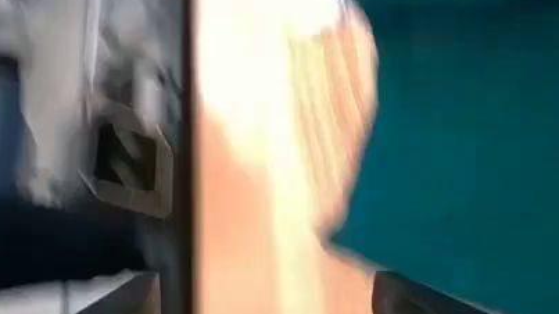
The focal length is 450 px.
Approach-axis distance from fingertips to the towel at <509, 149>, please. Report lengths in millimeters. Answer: Approx. 36 millimeters
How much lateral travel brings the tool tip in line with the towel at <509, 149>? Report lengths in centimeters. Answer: Right by 7.2 centimeters
